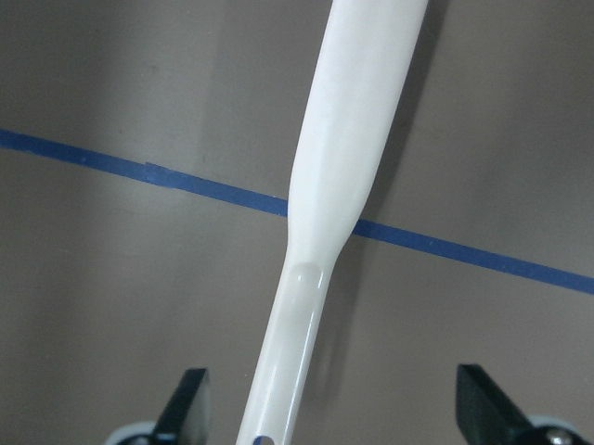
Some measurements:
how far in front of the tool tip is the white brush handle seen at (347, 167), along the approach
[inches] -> Roughly 1.5 in.
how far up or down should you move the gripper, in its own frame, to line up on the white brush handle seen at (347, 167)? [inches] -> Up 3.2 in.
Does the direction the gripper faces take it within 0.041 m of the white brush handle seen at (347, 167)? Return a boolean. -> False
